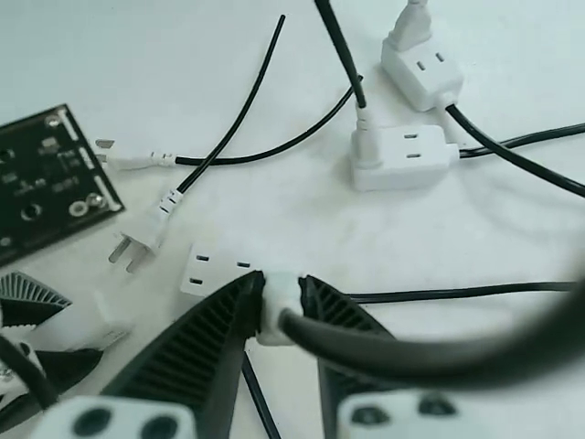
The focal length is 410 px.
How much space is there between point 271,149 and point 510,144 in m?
0.137

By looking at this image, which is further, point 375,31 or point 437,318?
point 375,31

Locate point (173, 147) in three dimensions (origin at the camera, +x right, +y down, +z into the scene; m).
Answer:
(-0.080, -0.045, 0.260)

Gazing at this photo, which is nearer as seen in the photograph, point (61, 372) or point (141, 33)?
point (61, 372)

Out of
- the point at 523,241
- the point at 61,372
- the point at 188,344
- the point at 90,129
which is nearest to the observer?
the point at 188,344

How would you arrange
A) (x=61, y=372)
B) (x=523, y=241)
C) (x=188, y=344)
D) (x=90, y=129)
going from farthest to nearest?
1. (x=90, y=129)
2. (x=523, y=241)
3. (x=61, y=372)
4. (x=188, y=344)

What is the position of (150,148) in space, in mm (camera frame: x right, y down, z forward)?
(-95, -45, 261)

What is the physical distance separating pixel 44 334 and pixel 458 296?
7.67 inches

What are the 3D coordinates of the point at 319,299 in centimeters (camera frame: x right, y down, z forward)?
(0.5, 2.3, 11.7)

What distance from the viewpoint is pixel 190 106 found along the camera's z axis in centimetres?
27.1

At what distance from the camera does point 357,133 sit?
0.211 m

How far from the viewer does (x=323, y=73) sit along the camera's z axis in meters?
0.269

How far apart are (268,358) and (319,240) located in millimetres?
67

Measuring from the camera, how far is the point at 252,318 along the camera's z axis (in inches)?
4.77

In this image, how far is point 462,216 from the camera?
224 millimetres

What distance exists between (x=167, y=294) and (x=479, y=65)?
231 mm

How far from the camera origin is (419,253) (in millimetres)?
219

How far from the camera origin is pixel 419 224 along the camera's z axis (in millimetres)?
225

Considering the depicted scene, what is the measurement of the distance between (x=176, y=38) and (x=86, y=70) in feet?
0.223

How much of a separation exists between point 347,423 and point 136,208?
21.0 cm

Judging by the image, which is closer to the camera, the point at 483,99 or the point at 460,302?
the point at 460,302

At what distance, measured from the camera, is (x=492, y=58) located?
258 millimetres

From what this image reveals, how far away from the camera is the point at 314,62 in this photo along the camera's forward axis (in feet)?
0.896
